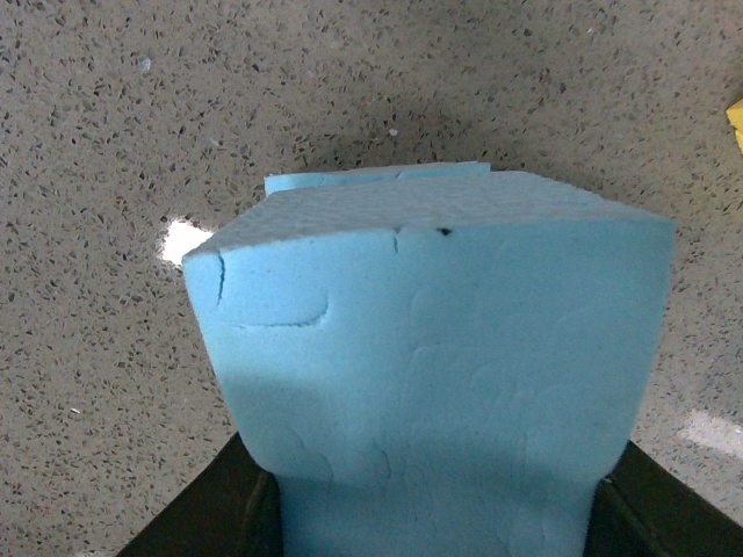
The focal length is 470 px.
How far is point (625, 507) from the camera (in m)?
0.06
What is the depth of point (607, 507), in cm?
6.4
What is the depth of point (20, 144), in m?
0.16
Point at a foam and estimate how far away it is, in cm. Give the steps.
Pixel: (441, 371)
Edge pixels: (211, 359), (653, 359)
Size in the image = 653 - 211 = 442 px
Physical size ≈ 5.8 cm
Distance = focal length × physical size / size in the image = 470 × 5.8 / 442 = 6.2 cm
